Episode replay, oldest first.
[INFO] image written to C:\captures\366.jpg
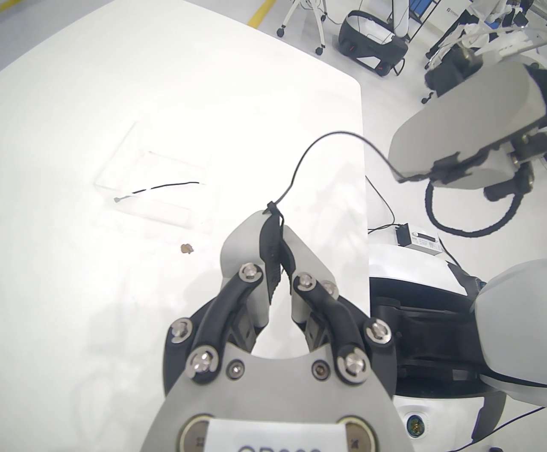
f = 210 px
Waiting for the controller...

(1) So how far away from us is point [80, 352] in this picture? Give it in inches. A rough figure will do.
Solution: About 6 inches
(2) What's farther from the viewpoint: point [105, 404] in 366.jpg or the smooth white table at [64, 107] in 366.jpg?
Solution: The smooth white table at [64, 107] in 366.jpg
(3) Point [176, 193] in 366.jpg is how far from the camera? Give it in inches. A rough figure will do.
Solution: About 10 inches
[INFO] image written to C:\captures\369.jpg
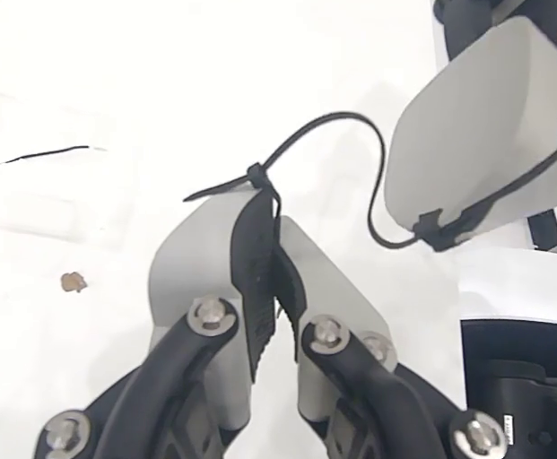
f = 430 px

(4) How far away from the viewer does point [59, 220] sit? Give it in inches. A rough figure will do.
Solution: About 10 inches
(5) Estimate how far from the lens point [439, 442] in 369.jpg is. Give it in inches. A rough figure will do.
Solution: About 3 inches
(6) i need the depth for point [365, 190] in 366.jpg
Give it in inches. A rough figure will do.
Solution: About 14 inches
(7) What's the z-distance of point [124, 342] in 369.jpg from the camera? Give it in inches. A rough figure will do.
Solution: About 9 inches
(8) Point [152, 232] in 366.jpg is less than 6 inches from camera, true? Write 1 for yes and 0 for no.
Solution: 0
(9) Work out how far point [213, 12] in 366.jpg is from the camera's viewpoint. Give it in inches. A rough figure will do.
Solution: About 18 inches
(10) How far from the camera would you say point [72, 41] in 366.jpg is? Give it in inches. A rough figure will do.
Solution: About 11 inches
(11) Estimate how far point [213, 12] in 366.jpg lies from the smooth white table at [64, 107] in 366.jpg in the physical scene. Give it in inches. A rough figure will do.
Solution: About 17 inches
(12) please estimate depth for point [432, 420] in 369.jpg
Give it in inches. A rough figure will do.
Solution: About 3 inches
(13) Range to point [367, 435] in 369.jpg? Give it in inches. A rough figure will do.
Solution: About 3 inches
